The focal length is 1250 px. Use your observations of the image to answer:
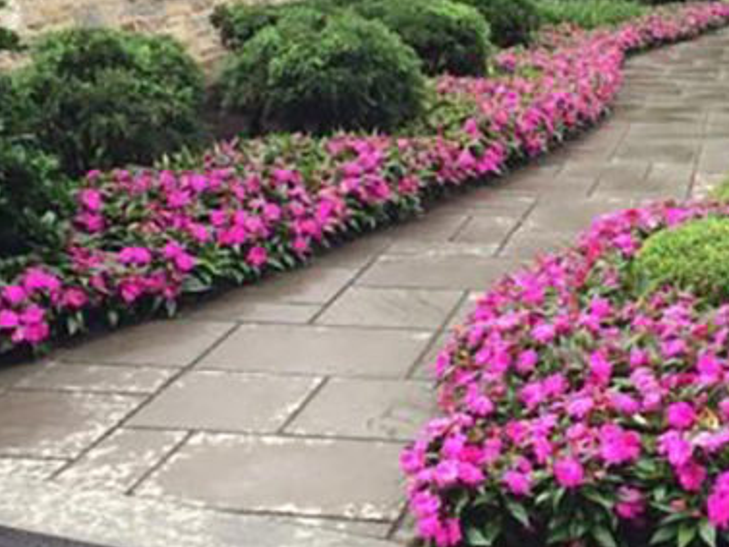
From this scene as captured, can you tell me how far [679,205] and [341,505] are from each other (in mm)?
2637

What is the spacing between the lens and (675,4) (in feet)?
51.0

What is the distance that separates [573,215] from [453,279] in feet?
4.03

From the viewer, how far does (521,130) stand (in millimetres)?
7550

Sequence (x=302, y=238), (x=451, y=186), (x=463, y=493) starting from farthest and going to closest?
(x=451, y=186), (x=302, y=238), (x=463, y=493)

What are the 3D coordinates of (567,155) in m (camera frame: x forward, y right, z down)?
(7.74, 1.27, -0.74)

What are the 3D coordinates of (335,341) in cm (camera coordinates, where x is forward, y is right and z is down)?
(460, -11, 25)

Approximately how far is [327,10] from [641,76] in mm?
3146

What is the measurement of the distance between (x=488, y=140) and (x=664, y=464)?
4483 mm

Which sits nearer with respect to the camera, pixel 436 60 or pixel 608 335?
pixel 608 335

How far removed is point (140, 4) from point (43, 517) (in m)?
6.22

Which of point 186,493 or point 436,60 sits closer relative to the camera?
point 186,493

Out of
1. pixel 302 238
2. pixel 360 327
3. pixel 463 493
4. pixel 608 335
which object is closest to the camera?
pixel 463 493

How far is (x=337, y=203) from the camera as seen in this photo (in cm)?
588

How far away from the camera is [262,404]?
13.2 feet

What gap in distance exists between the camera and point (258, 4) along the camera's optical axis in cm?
1016

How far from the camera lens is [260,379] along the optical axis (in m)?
4.24

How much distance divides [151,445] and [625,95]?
710cm

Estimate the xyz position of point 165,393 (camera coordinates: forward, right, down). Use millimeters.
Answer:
(4152, -652, 393)

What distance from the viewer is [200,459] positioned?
3625mm

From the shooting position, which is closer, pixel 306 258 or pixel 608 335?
pixel 608 335

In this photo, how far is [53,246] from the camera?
5.00 metres

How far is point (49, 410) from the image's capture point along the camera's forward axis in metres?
4.05
